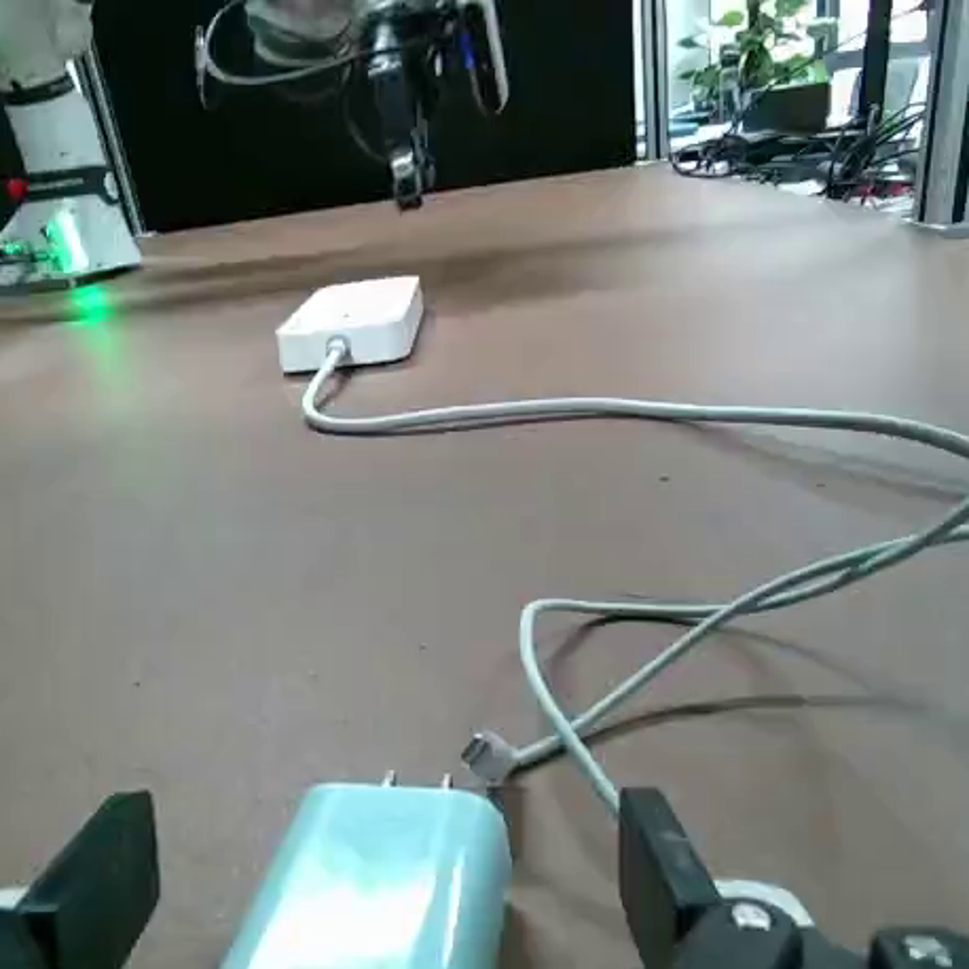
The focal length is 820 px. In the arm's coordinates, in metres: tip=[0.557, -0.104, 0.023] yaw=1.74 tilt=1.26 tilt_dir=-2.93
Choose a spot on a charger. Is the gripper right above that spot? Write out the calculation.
Charger: pixel (375, 900)
Going straight down, the gripper lands at: (393, 798)
Error right in the picture ≈ -0.002 m
Error up in the picture ≈ -0.022 m
Picture right, in the arm's axes = (cos(yaw), sin(yaw)) = (cos(1.74), sin(1.74)) = (-0.168, 0.986)
Picture up, in the arm's axes = (-sin(yaw), cos(yaw)) = (-0.986, -0.168)
Move = error right * picture right + error up * picture up = -0.002 * (-0.168, 0.986) + (-0.022) * (-0.986, -0.168) = (0.022, 0.002) m
Target = tip + move = (0.557, -0.104) + (0.022, 0.002) = (0.579, -0.102) m
Length of the move = sqrt(0.022^2 + 0.002^2) = 0.022 m
Lined up (within 0.02 m)? 0.022 >= 0.02, so no
